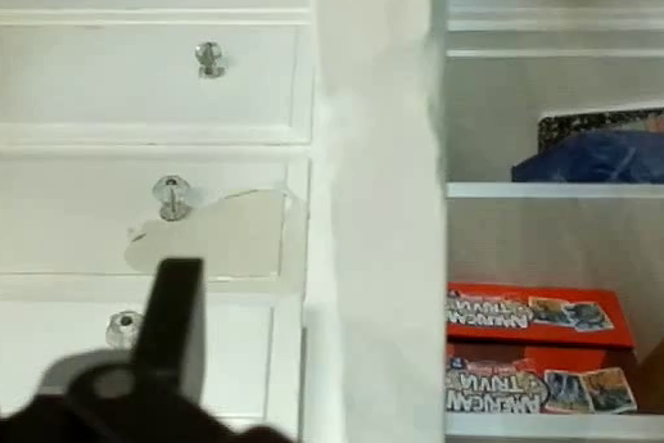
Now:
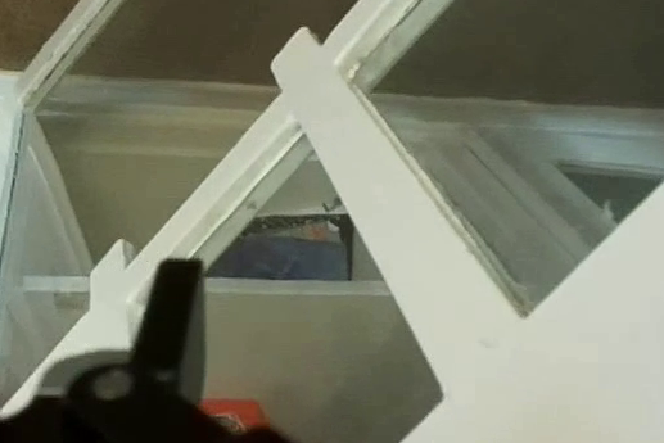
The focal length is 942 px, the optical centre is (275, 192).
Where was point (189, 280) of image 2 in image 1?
on the gripper
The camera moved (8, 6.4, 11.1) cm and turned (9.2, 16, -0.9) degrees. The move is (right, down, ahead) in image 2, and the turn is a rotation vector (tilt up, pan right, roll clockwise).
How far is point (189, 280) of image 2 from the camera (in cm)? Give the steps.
Match in image 1: it moves with the camera, so can't triangulate
Estimated depth ~ 14.6 cm
